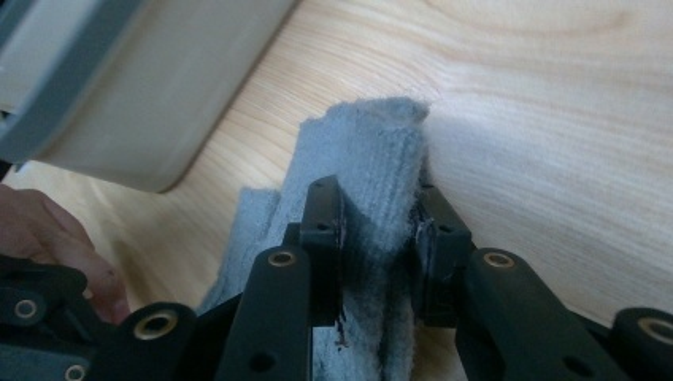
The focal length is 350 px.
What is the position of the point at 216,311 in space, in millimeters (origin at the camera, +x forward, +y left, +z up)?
(65, 23, -23)

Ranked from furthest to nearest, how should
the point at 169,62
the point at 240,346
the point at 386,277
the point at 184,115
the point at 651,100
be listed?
the point at 184,115, the point at 169,62, the point at 651,100, the point at 386,277, the point at 240,346

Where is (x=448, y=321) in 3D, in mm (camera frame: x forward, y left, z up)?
(80, -26, -30)

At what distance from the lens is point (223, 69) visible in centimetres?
21.0

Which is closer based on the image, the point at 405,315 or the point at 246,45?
the point at 405,315

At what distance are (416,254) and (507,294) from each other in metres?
0.026

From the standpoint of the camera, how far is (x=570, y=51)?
132 millimetres

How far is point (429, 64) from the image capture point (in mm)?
162

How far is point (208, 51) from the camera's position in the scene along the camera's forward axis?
0.198 metres

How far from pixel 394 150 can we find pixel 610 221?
0.246ft

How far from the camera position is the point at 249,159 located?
7.88 inches

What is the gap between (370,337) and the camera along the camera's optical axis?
88mm

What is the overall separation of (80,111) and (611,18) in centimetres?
22.9

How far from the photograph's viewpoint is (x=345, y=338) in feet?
0.297

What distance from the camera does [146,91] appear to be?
18.3cm

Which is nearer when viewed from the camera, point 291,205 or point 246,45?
point 291,205

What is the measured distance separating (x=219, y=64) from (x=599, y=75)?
188 millimetres
